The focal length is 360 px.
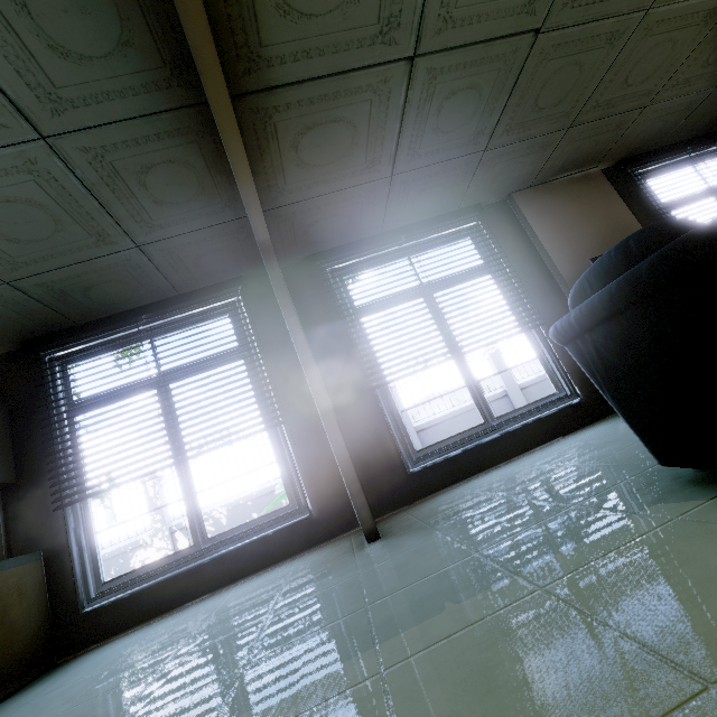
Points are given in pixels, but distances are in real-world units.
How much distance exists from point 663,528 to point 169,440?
3530mm

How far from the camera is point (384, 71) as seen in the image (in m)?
2.41

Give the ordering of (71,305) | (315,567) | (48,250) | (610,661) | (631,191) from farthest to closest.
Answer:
1. (631,191)
2. (71,305)
3. (48,250)
4. (315,567)
5. (610,661)

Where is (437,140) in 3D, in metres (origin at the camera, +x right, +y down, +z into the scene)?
(0.70, -1.92, 3.16)

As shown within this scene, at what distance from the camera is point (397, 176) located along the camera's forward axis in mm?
3385

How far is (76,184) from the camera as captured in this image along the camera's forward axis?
2.32 meters

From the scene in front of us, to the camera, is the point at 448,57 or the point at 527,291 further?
the point at 527,291

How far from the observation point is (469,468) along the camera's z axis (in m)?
3.47

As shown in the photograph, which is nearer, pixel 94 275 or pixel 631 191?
pixel 94 275

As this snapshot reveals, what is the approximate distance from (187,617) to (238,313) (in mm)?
2636

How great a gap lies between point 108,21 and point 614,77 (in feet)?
13.1

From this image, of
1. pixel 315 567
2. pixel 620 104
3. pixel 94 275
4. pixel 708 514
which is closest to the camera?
pixel 708 514

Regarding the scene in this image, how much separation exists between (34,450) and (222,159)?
3.12 meters

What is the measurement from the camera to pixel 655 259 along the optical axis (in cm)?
107

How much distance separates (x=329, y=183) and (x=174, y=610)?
3.85 meters

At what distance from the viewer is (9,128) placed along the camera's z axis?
191cm

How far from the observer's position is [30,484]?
10.5 feet

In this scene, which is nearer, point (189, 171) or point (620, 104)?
point (189, 171)

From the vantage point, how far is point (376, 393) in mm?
3613

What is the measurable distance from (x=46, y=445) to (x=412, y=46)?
14.5 feet

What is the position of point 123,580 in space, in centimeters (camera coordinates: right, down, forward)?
(-200, 189, 305)

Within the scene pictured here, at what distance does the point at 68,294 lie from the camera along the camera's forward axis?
3.17 m

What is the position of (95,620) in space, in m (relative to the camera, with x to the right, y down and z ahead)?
(-2.15, 2.14, 2.93)
